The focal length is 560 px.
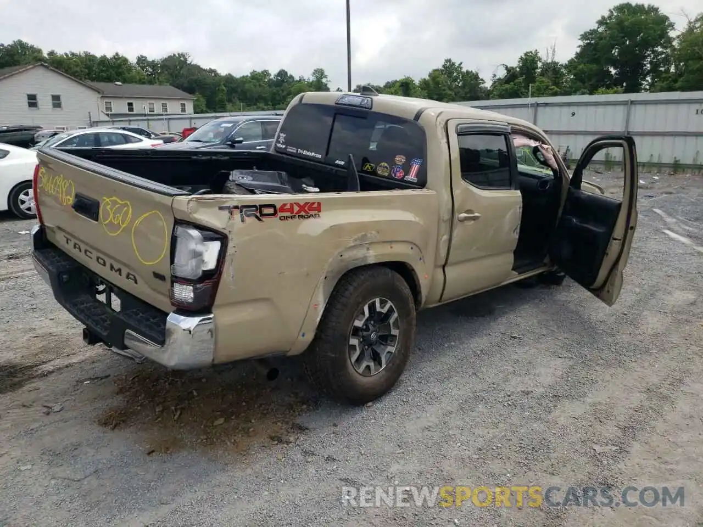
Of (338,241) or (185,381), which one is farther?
(185,381)

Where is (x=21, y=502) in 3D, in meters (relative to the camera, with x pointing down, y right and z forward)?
(1.17, -1.61, 2.75)

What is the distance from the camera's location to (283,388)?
12.9 ft

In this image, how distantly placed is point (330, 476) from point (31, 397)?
2.15 metres

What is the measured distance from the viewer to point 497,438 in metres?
3.39

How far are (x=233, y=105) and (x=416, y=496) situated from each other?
266ft

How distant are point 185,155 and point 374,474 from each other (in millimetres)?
3084

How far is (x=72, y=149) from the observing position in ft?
14.0

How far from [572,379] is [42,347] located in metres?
4.11

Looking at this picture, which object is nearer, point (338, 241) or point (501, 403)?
point (338, 241)

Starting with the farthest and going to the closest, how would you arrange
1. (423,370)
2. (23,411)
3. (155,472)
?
1. (423,370)
2. (23,411)
3. (155,472)

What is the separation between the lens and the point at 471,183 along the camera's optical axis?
4.25 metres

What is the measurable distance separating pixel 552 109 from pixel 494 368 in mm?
18045

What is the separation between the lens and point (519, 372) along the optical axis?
4262mm

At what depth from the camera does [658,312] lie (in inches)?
216

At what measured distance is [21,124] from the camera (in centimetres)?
4256

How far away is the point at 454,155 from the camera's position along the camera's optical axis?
4.05 metres

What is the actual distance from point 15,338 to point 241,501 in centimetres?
296

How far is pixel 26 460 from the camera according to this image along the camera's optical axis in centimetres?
308

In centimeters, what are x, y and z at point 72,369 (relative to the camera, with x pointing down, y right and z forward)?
(78, -204, 413)

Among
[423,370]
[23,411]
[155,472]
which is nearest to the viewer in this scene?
[155,472]

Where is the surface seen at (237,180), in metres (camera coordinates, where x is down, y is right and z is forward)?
(-0.63, -0.86, 4.27)

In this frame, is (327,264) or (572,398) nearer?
(327,264)
